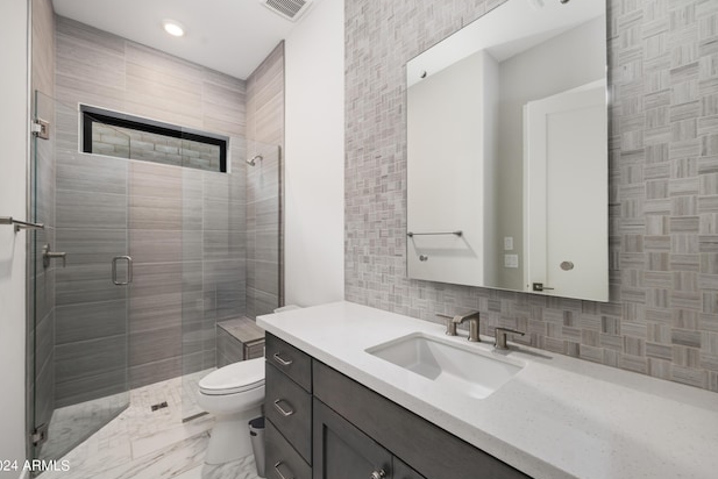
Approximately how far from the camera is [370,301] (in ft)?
5.37

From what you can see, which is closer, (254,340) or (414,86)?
(414,86)

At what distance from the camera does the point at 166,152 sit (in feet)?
8.41

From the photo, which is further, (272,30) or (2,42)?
(272,30)

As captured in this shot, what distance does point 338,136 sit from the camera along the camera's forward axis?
6.08ft

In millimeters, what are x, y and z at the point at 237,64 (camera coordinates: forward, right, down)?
(2711, -1092, -1575)

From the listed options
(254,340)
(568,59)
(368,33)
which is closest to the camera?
(568,59)

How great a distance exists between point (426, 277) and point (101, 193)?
2.34m

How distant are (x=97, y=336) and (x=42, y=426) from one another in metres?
0.61

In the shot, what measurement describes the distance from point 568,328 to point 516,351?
175 mm

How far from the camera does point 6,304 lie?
1.16m

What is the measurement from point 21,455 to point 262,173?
6.47 ft

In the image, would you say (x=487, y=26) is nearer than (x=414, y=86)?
Yes

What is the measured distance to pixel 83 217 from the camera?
2055mm

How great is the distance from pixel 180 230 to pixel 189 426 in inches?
58.3

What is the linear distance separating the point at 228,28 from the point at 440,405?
2753mm

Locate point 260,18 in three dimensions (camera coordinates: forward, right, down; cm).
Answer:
(215, -71, -158)

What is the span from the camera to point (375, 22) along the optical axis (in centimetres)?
161

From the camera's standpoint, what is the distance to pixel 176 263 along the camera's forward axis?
2.54m

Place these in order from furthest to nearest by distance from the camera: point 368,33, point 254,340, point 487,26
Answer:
point 254,340 > point 368,33 > point 487,26

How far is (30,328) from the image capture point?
4.83ft

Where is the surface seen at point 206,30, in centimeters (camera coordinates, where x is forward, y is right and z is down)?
(226, -115, -157)

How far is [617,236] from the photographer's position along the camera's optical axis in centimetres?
87
